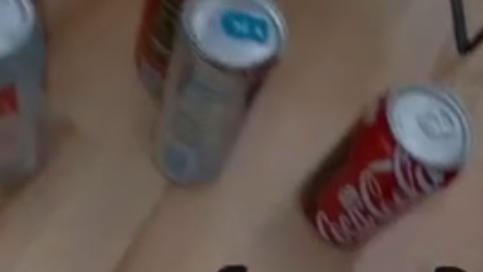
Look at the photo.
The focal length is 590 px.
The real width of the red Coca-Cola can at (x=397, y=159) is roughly 5.6 cm.
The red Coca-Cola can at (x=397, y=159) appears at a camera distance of 31.6 cm.
